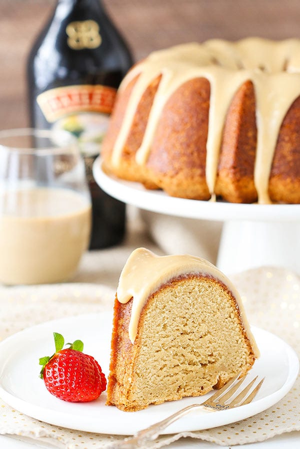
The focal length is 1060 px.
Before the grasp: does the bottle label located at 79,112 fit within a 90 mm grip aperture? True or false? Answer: true
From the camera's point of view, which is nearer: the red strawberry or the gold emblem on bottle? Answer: red strawberry
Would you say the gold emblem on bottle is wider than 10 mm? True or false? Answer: true
